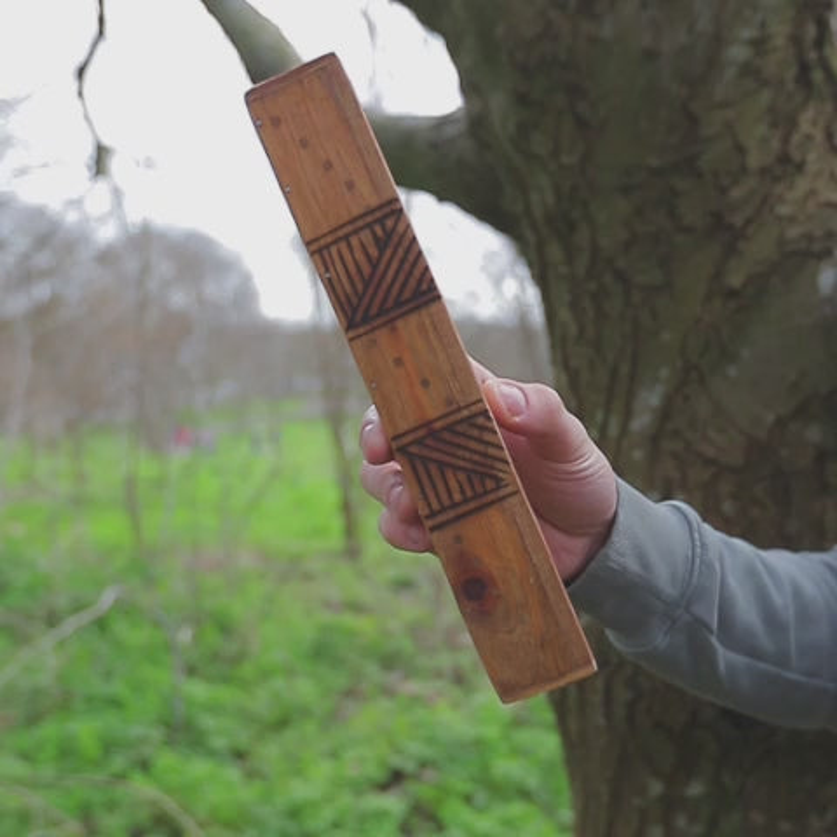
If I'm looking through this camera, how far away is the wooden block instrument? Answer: 60.4 centimetres
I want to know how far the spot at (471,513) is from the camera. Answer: 60.4 centimetres
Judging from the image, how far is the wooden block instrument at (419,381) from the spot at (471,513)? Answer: 6.3 centimetres
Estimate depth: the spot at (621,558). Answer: 64.9 centimetres
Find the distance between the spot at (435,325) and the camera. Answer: 60.3 centimetres
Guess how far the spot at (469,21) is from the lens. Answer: 82.7 centimetres
